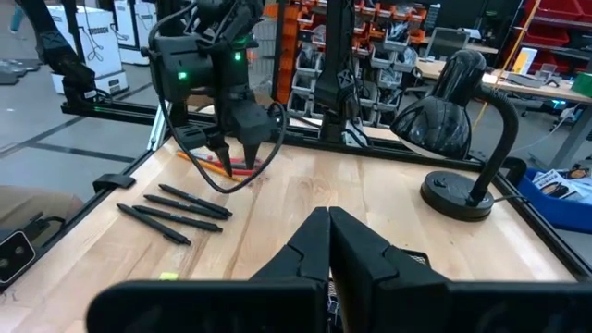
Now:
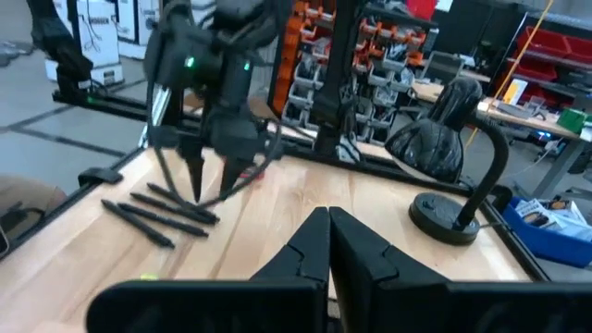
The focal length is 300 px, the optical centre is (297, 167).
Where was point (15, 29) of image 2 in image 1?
[20, 47]
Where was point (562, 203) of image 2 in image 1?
[582, 171]
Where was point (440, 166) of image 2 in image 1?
[448, 143]
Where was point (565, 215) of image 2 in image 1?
[586, 184]
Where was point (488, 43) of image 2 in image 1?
[494, 12]
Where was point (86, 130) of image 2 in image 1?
[97, 140]
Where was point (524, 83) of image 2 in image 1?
[534, 51]
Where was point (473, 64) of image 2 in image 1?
[478, 36]
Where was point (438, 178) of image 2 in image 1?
[447, 155]
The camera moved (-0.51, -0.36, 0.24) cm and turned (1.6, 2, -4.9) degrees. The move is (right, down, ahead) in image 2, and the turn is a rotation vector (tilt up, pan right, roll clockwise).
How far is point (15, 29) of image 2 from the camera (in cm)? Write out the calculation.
Same point in image 1: (20, 47)
Lens distortion: small
Without the rotation = (20, 47) rotated by (-1.6, -2, 4.9) degrees = (15, 29)
Parallax in x = 15 − 15 = 0 px, too small to triangulate
Depth by eye ≈ 345.7 cm
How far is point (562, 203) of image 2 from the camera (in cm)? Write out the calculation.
Same point in image 1: (582, 171)
Lens distortion: small
Without the rotation = (582, 171) rotated by (-1.6, -2, 4.9) degrees = (562, 202)
Parallax in y = 202 − 203 = -1 px, too small to triangulate
Depth by eye ≈ 212.0 cm
